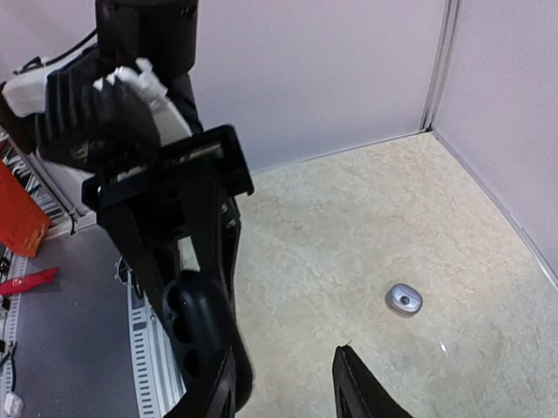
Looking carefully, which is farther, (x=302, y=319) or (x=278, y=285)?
(x=278, y=285)

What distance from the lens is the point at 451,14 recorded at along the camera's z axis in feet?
1.744

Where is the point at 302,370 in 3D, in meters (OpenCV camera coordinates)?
(0.036, 0.253, 0.415)

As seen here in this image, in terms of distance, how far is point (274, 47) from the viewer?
20.70 inches

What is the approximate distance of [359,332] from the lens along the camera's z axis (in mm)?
446

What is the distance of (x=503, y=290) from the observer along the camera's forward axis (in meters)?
0.451

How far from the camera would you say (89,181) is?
0.150 metres

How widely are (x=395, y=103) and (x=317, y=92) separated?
0.240 meters

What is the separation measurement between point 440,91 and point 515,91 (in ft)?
0.846

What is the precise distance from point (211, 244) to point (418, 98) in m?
0.795

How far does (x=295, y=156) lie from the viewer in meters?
0.752

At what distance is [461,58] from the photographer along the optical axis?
584 millimetres

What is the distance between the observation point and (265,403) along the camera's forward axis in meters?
0.385

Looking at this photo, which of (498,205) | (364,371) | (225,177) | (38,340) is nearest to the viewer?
(364,371)

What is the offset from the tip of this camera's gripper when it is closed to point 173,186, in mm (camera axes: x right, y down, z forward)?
(-56, -64, 55)

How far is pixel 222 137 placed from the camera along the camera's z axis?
15.8 cm

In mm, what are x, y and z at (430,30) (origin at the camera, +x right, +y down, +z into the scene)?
(370, -436, 578)

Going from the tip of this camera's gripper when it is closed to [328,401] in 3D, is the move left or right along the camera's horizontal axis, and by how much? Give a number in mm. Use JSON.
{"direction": "right", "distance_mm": 71}

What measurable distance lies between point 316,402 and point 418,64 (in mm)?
776

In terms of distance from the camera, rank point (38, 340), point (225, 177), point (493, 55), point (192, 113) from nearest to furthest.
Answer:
point (225, 177) → point (192, 113) → point (38, 340) → point (493, 55)

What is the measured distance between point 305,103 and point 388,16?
0.282 m

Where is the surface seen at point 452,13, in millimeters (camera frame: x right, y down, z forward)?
(419, -472, 529)

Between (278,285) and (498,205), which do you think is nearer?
(278,285)

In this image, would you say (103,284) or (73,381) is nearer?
(73,381)

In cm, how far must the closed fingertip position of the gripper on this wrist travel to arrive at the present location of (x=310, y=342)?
39.0

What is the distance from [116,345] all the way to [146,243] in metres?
0.449

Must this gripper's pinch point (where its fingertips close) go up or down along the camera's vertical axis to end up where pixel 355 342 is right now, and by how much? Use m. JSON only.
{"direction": "down", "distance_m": 0.164}
